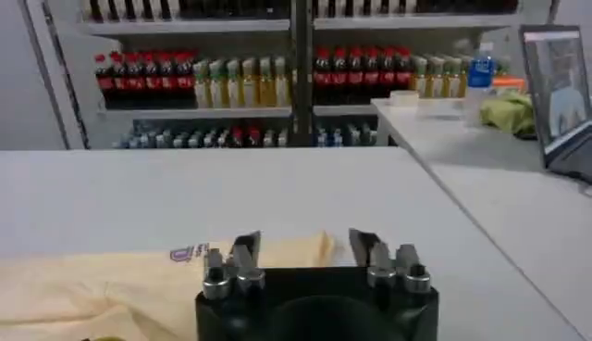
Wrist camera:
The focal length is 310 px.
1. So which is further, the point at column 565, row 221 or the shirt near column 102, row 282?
the point at column 565, row 221
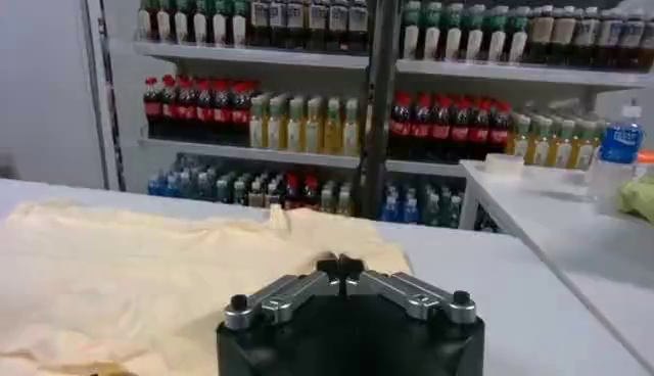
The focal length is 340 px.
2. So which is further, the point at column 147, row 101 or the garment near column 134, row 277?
the point at column 147, row 101
